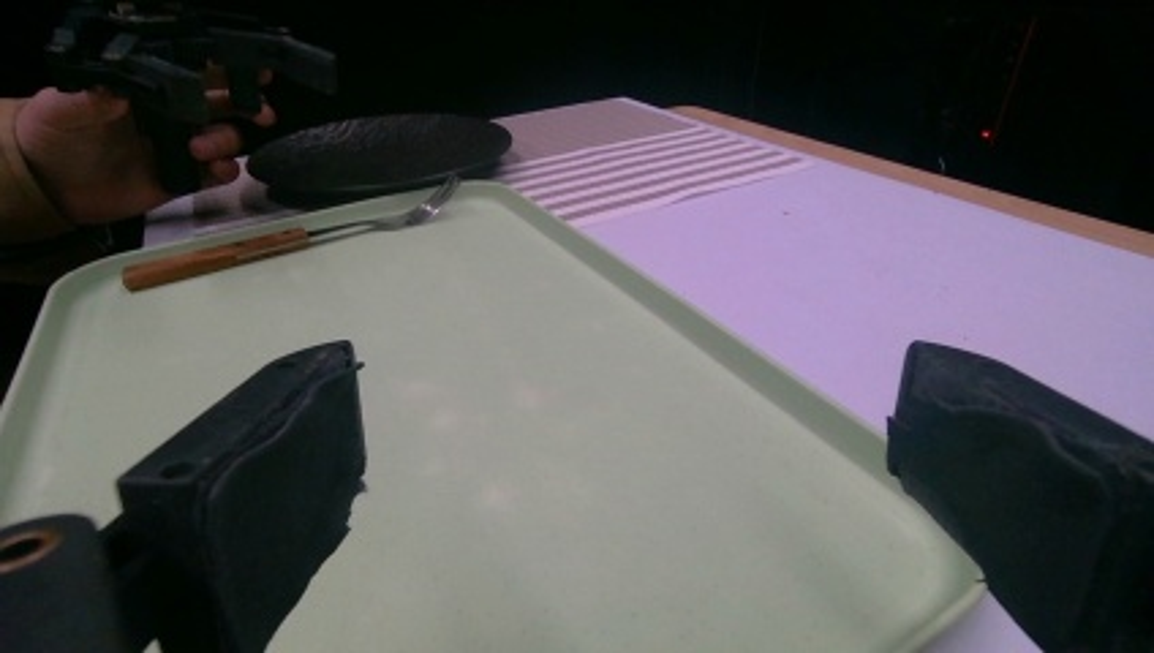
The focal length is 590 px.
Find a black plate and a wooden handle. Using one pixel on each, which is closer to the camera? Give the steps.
Black plate: at (363, 156), depth: about 49.4 cm
Wooden handle: at (153, 273), depth: about 32.6 cm
Depths: 32.6 < 49.4
Closer to the camera: wooden handle
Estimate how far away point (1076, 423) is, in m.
0.063
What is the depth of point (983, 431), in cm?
6.9
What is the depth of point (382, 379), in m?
0.250
